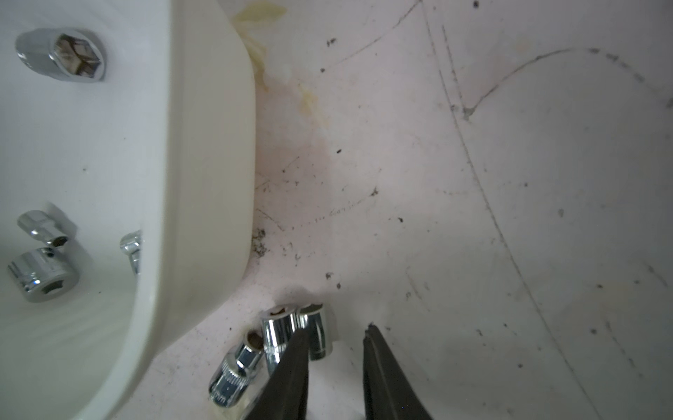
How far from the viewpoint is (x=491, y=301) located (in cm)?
10.0

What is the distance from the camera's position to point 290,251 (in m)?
0.117

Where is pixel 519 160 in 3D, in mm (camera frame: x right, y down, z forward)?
(79, -18, 99)

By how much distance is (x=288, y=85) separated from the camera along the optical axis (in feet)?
0.392

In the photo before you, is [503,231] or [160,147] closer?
[160,147]

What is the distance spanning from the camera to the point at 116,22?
4.96 inches

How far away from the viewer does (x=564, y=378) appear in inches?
3.69

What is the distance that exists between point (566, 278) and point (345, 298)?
0.298ft

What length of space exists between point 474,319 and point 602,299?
0.156 feet

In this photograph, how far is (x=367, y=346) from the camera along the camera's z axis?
3.51 inches

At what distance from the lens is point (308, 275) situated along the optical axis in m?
0.115

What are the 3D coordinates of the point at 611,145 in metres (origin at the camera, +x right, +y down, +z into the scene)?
(0.110, -0.022, 0.093)

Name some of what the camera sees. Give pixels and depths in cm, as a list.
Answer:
- socket (314,333): 10.2 cm

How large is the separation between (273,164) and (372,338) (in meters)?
0.086

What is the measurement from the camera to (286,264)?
0.117 metres

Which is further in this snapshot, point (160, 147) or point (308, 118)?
point (308, 118)

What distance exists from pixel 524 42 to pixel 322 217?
0.113 meters
